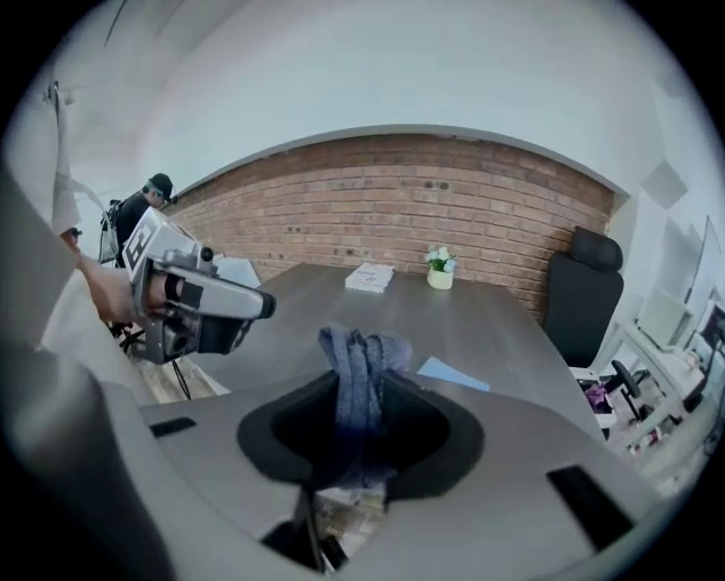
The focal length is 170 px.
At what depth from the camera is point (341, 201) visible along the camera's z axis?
83.8 centimetres

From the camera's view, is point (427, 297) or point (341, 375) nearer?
point (341, 375)

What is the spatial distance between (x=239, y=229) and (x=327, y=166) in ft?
2.82

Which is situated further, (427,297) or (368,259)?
(368,259)

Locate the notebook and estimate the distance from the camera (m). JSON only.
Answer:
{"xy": [455, 374], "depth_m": 0.337}

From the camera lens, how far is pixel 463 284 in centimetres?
77.5

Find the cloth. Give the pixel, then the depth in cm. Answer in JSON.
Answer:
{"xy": [359, 369], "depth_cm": 10.0}

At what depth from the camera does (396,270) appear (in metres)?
0.91

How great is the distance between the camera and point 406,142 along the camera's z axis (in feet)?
2.05

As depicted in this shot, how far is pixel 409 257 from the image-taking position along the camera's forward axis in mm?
861

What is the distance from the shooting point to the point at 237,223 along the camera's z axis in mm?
1103

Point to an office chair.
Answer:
(582, 294)

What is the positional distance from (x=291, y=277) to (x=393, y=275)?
0.53 meters

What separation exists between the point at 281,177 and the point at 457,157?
37.16 inches

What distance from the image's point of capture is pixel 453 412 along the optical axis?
2.23 inches

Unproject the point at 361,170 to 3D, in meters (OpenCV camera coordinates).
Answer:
(-0.002, -0.582, 0.740)

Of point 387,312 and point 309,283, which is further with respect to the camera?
point 309,283

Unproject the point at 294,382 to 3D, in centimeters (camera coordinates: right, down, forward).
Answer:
(-3.7, 5.1, 8.5)

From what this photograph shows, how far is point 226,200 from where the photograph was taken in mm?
1041

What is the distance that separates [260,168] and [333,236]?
2.228ft
